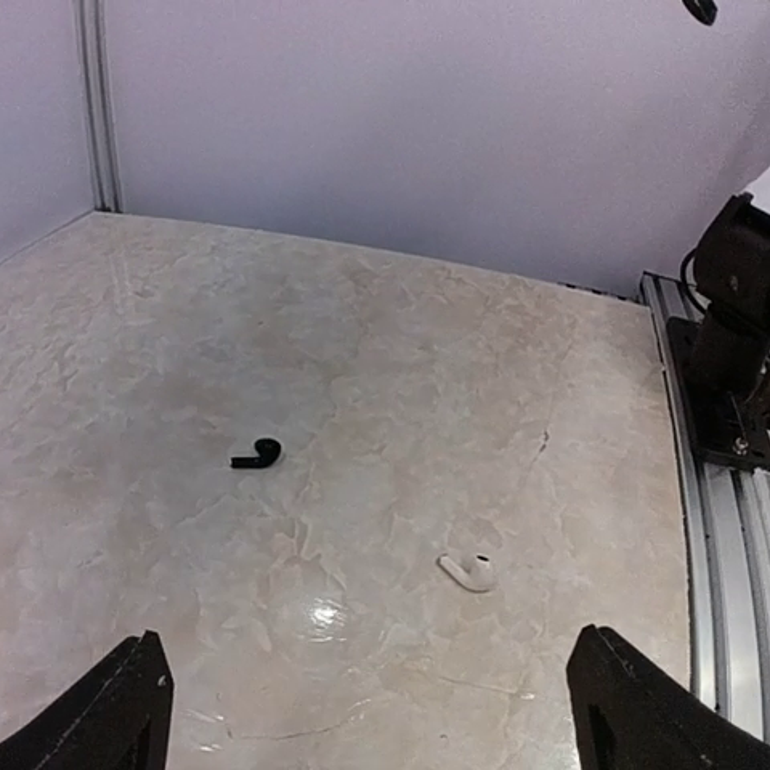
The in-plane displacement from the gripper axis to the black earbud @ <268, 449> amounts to 5cm to the left and 9cm down.
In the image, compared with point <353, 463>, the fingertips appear lower.
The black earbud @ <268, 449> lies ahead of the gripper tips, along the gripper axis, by 22cm.
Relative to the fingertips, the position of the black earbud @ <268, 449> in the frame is higher.
